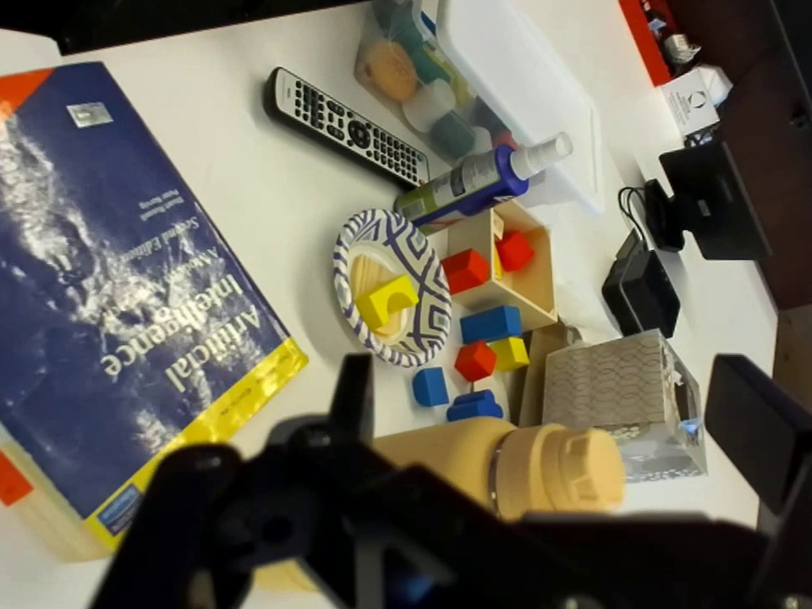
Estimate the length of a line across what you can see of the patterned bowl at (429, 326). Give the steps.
Actual size ≈ 15.3 cm
Opposite edges: (369, 209), (413, 368)
Size in pixels = √((413 − 369)² + (368 − 209)²) = 165 px
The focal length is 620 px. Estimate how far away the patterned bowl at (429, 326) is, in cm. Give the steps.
Depth = focal length × actual size ÷ size in pixels = 620 × 15.3 ÷ 165 = 57.5 cm
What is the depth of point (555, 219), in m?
0.984
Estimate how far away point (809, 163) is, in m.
1.881
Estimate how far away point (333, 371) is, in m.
0.540
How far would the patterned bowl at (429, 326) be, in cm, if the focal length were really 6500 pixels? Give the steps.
Depth = focal length × actual size ÷ size in pixels = 6500 × 15.3 ÷ 165 = 602.7 cm
